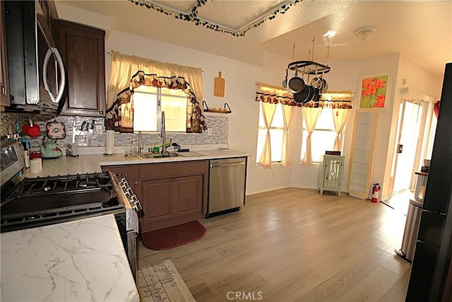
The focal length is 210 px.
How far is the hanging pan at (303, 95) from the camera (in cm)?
332.2
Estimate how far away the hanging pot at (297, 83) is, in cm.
318.9
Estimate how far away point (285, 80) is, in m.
3.318
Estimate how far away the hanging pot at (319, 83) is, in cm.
332.2
